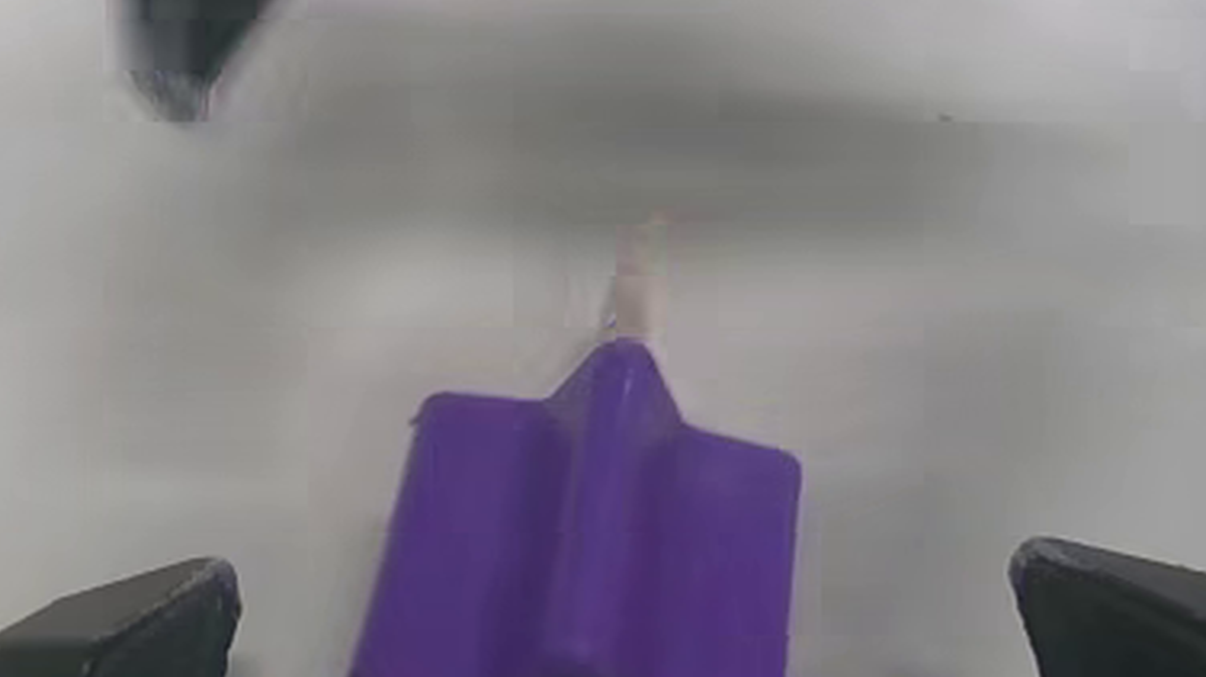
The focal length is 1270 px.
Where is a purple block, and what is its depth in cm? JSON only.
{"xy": [588, 547], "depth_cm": 8.7}
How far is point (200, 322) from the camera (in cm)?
12.7
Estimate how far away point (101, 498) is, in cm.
11.5
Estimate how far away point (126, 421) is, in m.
0.120
